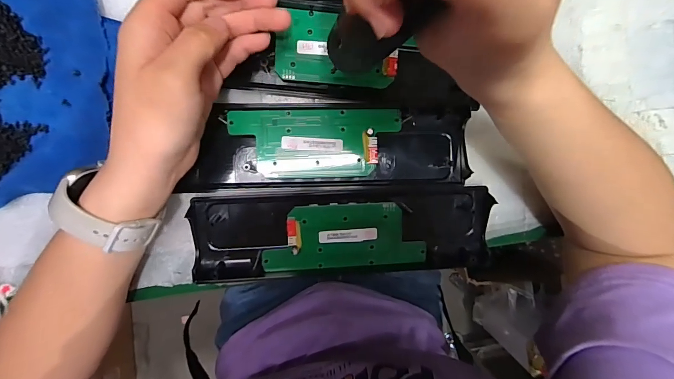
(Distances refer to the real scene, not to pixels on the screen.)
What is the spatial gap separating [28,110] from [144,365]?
1094 mm

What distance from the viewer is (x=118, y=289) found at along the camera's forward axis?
0.250 m

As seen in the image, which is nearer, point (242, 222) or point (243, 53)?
point (243, 53)

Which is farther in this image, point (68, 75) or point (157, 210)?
point (68, 75)

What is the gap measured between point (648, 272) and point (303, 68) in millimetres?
282

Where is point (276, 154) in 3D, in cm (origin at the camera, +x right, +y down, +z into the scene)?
(-4.9, -2.8, 27.4)

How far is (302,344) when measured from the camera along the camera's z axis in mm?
387

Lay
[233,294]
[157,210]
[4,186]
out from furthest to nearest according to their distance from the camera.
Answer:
[233,294] > [4,186] > [157,210]

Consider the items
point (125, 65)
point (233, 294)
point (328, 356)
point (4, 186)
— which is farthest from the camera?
point (233, 294)

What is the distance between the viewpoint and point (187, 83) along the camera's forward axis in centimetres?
18.4

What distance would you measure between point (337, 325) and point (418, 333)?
0.342 feet

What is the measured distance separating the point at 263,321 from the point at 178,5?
1.178 ft

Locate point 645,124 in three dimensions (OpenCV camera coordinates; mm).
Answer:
(275, -58, 306)

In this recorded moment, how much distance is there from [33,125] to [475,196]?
0.360 metres

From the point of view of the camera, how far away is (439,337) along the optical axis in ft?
1.491

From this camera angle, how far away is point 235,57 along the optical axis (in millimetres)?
237

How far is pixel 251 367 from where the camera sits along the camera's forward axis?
40.1 centimetres

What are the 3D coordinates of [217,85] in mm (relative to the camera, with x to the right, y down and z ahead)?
(-83, -72, 237)

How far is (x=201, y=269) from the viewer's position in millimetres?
275

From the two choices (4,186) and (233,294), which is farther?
(233,294)

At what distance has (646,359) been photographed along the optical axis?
0.201 metres

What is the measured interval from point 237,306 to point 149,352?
849 millimetres

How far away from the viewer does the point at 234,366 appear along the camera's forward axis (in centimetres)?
42.0
